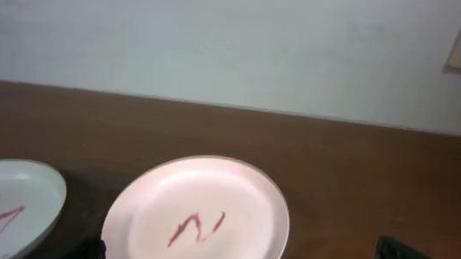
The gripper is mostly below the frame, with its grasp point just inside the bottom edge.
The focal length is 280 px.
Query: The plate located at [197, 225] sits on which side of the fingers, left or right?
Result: left
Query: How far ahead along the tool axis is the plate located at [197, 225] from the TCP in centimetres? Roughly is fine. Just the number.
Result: 17
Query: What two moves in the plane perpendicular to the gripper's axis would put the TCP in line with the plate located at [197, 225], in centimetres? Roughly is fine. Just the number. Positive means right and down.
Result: -5, 14
